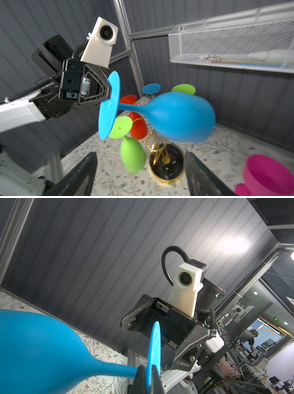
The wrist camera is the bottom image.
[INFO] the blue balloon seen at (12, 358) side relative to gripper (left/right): left
